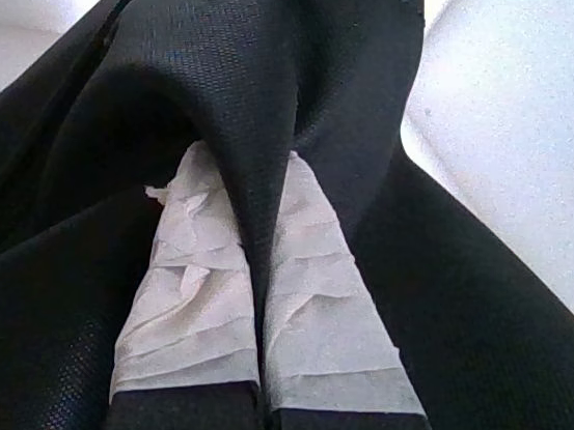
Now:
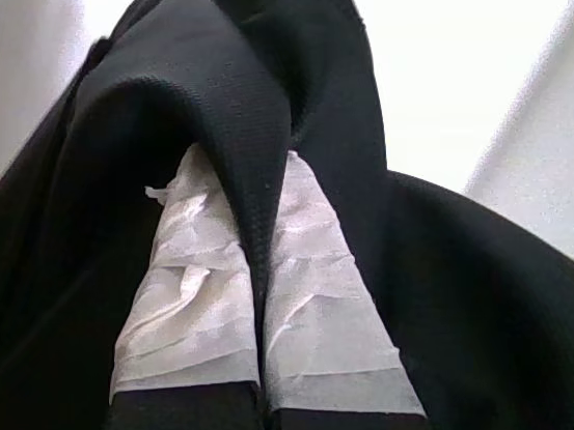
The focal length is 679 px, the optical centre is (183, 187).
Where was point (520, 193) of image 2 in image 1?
[486, 2]
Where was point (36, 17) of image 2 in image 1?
out of view
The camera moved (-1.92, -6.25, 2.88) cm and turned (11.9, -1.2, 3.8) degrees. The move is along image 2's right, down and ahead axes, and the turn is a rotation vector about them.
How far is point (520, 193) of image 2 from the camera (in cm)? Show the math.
In image 1: (486, 2)
Lens distortion: small
Without the rotation = (486, 2) rotated by (-11.9, 1.2, -3.8) degrees = (484, 127)
Parallax in y = 127 - 193 = -66 px
Pixels from centre = 127 - 187 = -60 px
Depth = (focal length · move down - pixels from centre · move ahead) / parallax = (679 · (-6.25) - (-60) · 2.88) / (-66) = (-4243.75 - (-172.8)) / (-66) = -4070.95 / (-66) = 61.7 cm
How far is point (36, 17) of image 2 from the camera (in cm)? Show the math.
In image 1: out of view, so can't triangulate
Depth ≈ 50.8 cm
